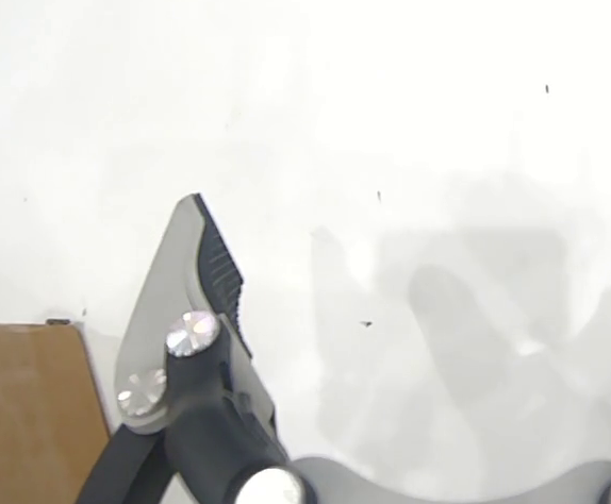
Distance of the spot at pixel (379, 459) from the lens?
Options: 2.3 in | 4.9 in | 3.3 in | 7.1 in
7.1 in
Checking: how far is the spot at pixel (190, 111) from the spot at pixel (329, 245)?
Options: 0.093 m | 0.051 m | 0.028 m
0.093 m
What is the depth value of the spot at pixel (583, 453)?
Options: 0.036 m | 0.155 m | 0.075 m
0.155 m
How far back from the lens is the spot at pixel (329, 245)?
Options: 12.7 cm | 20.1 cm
20.1 cm
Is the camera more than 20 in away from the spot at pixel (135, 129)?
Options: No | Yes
No
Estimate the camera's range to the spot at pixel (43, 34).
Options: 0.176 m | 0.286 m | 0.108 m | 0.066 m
0.286 m
